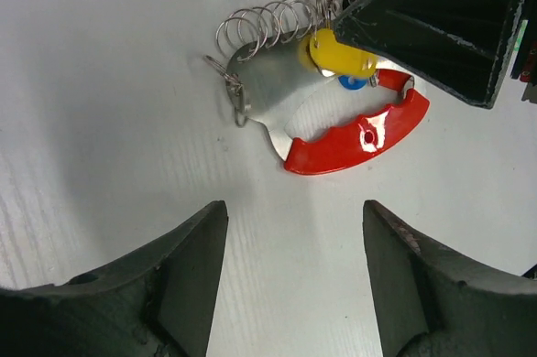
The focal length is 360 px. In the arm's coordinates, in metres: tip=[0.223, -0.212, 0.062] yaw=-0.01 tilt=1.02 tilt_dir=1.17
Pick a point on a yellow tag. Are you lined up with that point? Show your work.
Yellow tag: pixel (339, 58)
Going straight down, the gripper lands at: (243, 201)
Error right in the picture ≈ 0.052 m
Error up in the picture ≈ 0.082 m
Picture right, in the arm's axes = (cos(yaw), sin(yaw)) = (cos(-0.01), sin(-0.01)) = (1.000, -0.010)
Picture up, in the arm's axes = (-sin(yaw), cos(yaw)) = (0.010, 1.000)
Move = error right × picture right + error up × picture up = 0.052 × (1.000, -0.010) + 0.082 × (0.010, 1.000) = (0.053, 0.081) m
Goal = tip + move = (0.223, -0.212) + (0.053, 0.081) = (0.276, -0.131) m
Distance to move = √(0.053² + 0.081²) = 0.097 m
Lined up (within 0.02 m)? 0.097 ≥ 0.02, so no
